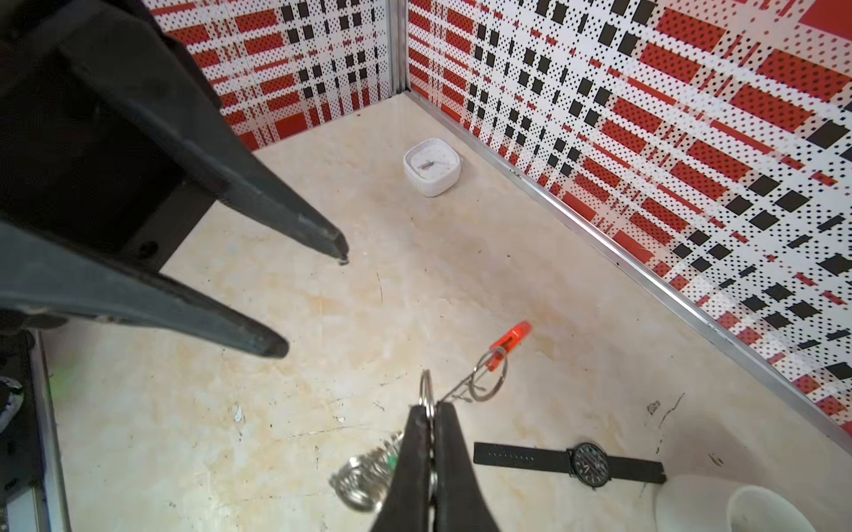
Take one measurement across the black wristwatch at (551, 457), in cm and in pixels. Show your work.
Physical size: about 21.1 cm
Endpoints: (478, 442), (664, 480)
Apparent size = sqrt((664 - 478)^2 + (480 - 442)^2) = 190 px
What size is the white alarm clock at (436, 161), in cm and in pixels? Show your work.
Physical size: about 9.7 cm
Endpoints: (412, 183), (452, 148)
Apparent size = sqrt((452 - 412)^2 + (183 - 148)^2) = 53 px
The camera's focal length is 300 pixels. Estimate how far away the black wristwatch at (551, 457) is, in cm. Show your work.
Depth = focal length * physical size / apparent size = 300 * 21.1 / 190 = 33.3 cm
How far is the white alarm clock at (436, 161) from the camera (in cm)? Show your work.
Depth = focal length * physical size / apparent size = 300 * 9.7 / 53 = 54.9 cm
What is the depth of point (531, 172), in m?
0.627
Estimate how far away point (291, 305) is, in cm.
42.1
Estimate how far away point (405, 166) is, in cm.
53.8
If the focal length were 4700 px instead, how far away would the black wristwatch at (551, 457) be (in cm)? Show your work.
Depth = focal length * physical size / apparent size = 4700 * 21.1 / 190 = 521.9 cm
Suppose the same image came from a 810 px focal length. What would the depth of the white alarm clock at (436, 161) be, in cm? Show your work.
Depth = focal length * physical size / apparent size = 810 * 9.7 / 53 = 148.2 cm
